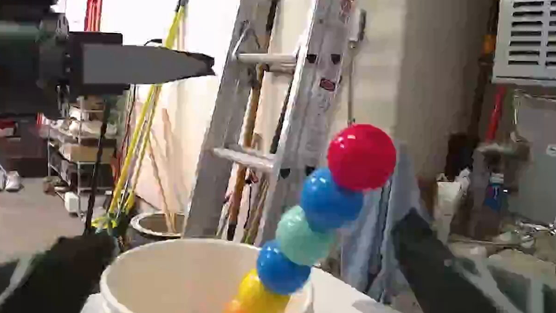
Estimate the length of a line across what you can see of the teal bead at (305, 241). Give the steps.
True size: about 1.7 cm
Edges: (280, 220), (324, 258)
Size in the image = sqrt((324 - 280)^2 + (258 - 220)^2) = 58 px
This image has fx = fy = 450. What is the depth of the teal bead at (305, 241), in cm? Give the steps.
Distance = focal length * true size / size in the image = 450 * 1.7 / 58 = 13.2 cm
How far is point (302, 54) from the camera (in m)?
1.154
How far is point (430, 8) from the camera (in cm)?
142.4
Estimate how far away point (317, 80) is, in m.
1.176
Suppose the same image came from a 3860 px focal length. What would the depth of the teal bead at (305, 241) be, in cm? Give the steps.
Distance = focal length * true size / size in the image = 3860 * 1.7 / 58 = 113.1 cm
